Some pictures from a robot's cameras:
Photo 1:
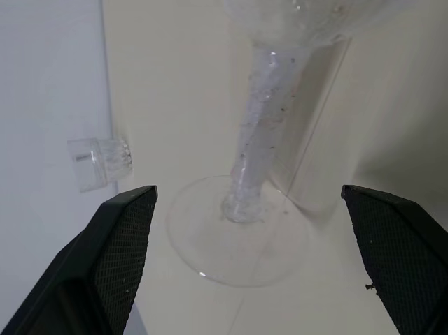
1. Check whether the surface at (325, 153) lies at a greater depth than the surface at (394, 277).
Yes.
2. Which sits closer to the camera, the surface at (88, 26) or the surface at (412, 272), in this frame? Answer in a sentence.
Looking at the surface at (88, 26) and the surface at (412, 272), the camera sits closer to the surface at (412, 272).
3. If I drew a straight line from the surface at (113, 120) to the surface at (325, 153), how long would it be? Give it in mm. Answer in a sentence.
The surface at (325, 153) lies at a distance from the surface at (113, 120) of about 439 mm.
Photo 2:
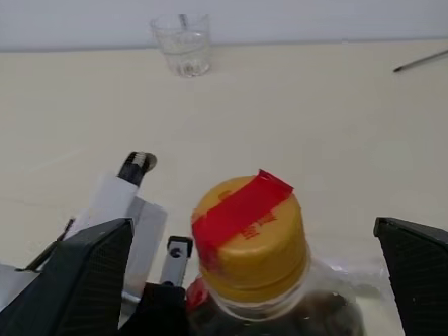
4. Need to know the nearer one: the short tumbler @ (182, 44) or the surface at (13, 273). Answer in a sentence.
Comparing the short tumbler @ (182, 44) and the surface at (13, 273), the smaller distance from the camera belongs to the surface at (13, 273).
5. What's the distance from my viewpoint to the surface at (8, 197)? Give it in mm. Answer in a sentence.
From the viewpoint of this photo, the surface at (8, 197) is 448 mm away.
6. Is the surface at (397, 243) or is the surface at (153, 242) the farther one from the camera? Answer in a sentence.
For the surface at (397, 243) versus the surface at (153, 242), the deeper object is the surface at (153, 242).
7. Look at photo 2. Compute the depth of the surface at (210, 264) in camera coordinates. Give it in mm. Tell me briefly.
The depth of the surface at (210, 264) is 94 mm.
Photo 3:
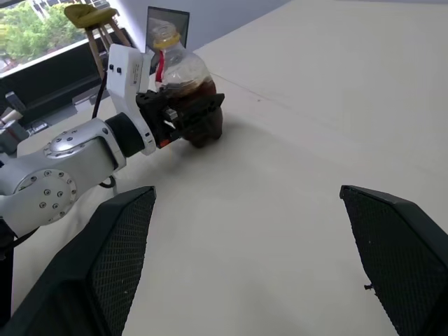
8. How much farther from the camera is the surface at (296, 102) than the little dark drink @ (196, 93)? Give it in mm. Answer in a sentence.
The surface at (296, 102) is farther from the camera than the little dark drink @ (196, 93) by 67 mm.
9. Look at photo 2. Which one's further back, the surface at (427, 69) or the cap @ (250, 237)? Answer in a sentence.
In terms of distance to the camera, between the surface at (427, 69) and the cap @ (250, 237) the larger belongs to the surface at (427, 69).
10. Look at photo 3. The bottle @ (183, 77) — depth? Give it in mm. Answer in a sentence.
Looking through the camera, the bottle @ (183, 77) is about 320 mm away.
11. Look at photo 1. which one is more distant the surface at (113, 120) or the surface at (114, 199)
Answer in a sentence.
For the surface at (113, 120) versus the surface at (114, 199), the deeper object is the surface at (113, 120).
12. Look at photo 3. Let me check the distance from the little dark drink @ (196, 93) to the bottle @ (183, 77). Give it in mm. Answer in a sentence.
The little dark drink @ (196, 93) and the bottle @ (183, 77) sit about 24 mm from each other.
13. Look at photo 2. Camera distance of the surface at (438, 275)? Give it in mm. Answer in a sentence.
The range from the camera to the surface at (438, 275) is 76 mm.
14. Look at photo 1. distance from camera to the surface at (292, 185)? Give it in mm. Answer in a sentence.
From the lens, the surface at (292, 185) is about 149 mm away.
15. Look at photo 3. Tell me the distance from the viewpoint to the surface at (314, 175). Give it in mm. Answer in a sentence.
The camera is separated from the surface at (314, 175) by 291 mm.
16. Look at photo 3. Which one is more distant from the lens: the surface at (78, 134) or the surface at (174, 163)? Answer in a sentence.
Between the surface at (78, 134) and the surface at (174, 163), the more distant from the lens is the surface at (174, 163).
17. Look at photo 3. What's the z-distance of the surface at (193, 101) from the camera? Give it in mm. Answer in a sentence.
Looking through the camera, the surface at (193, 101) is about 327 mm away.
